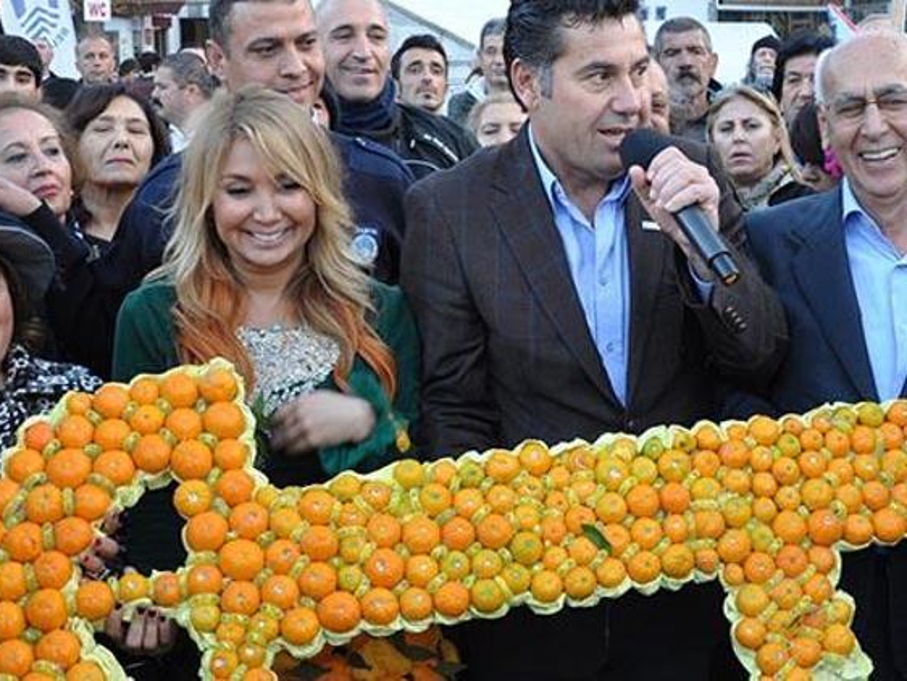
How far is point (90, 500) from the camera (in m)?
2.965
